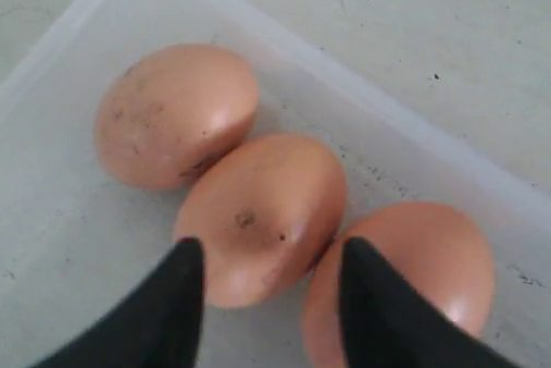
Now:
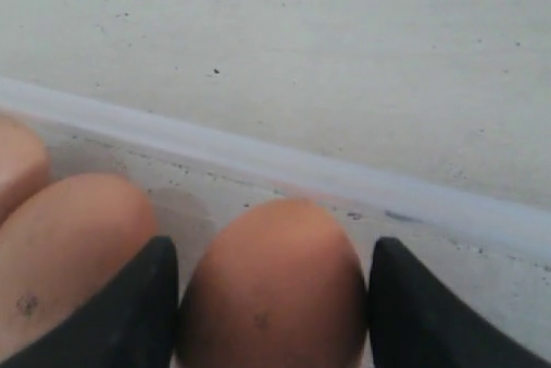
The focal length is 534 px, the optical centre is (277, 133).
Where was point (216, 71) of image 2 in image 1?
[436, 76]
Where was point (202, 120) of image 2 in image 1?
[411, 114]
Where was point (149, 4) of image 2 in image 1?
out of view
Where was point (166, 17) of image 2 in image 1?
[404, 14]
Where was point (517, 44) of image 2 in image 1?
out of view
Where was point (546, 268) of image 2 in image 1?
out of view
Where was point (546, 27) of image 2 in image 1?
out of view
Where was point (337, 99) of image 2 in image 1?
[544, 142]
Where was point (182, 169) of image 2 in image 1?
[378, 149]
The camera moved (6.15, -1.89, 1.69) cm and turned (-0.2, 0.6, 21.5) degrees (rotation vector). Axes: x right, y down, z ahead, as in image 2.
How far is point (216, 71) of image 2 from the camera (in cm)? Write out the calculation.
Same point in image 1: (436, 76)
Lens distortion: small
Corrected for the turn = (436, 76) rotated by (0.2, -0.6, -21.5) degrees = (398, 21)
Shift in x = 398 - 216 = 182 px
Pixels from centre = 398 - 277 = 121 px
Depth = (focal length × move right - pixels from centre × move ahead) / shift = (534 × 6.15 - 121 × 1.69) / 182 = (3284.1 - 204.49) / 182 = 3079.61 / 182 = 16.9 cm
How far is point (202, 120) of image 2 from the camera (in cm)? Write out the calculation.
Same point in image 1: (411, 114)
Lens distortion: small
Corrected for the turn = (411, 114) rotated by (0.2, -0.6, -21.5) degrees = (389, 66)
Shift in x = 389 - 202 = 187 px
Pixels from centre = 389 - 277 = 112 px
Depth = (focal length × move right - pixels from centre × move ahead) / shift = (534 × 6.15 - 112 × 1.69) / 187 = (3284.1 - 189.28) / 187 = 3094.82 / 187 = 16.5 cm
